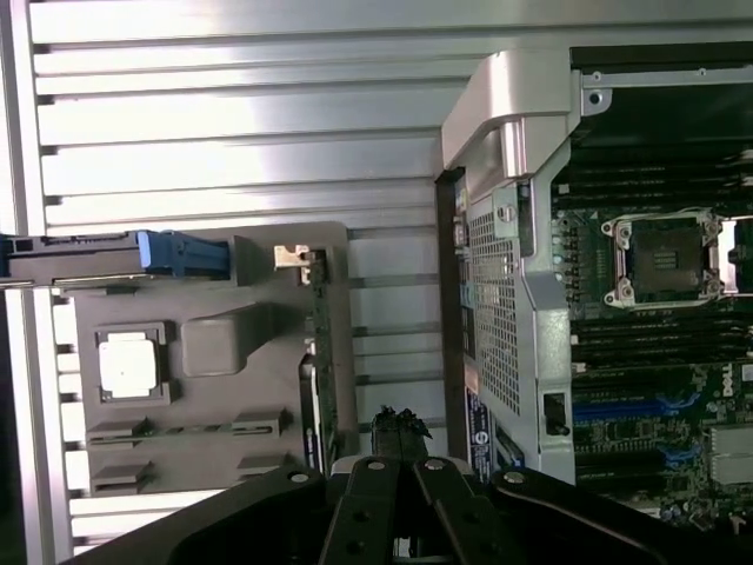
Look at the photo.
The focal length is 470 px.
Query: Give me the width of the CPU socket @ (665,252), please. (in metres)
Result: Around 0.082 metres, I'd say.
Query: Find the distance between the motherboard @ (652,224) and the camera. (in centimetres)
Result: The motherboard @ (652,224) sits about 36.3 centimetres away.
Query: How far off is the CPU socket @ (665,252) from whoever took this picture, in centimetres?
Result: Roughly 36.3 centimetres.
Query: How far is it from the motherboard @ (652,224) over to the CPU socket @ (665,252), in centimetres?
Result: About 2.5 centimetres.
